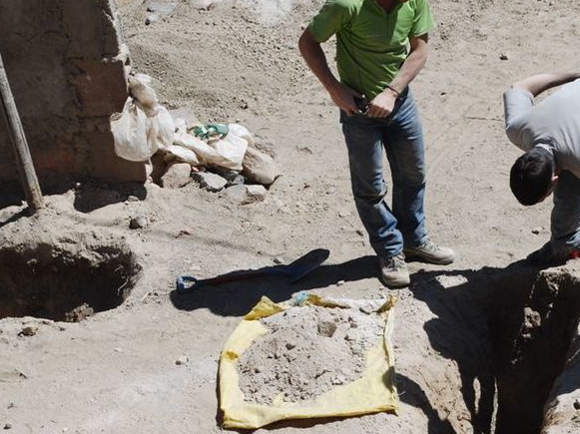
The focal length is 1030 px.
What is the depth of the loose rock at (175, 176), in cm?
705.1
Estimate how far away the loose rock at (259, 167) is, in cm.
728.5
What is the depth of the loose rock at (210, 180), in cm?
709.4
